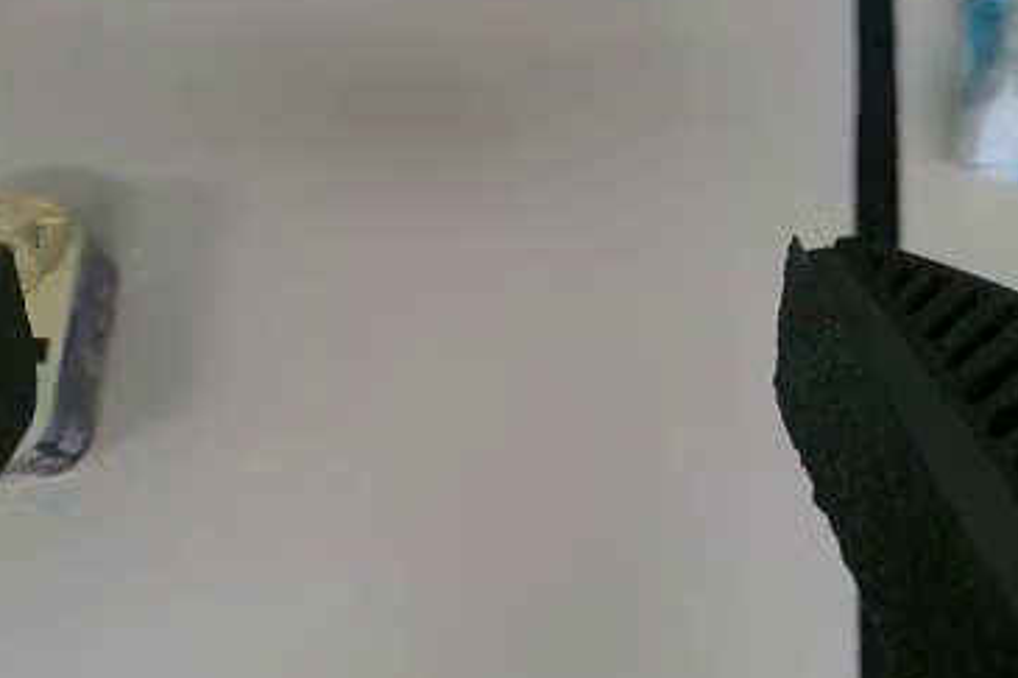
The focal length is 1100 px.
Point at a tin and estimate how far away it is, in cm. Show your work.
Position in the image: (73, 344)
Opposite edges: (6, 193), (86, 449)
Apparent size = √((86 − 6)² + (449 − 193)²) = 268 px
Physical size ≈ 10.4 cm
Distance from the camera = focal length × physical size / apparent size = 1100 × 10.4 / 268 = 42.7 cm
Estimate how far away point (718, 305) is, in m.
0.45
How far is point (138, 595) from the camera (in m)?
0.41
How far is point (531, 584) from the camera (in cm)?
40.5
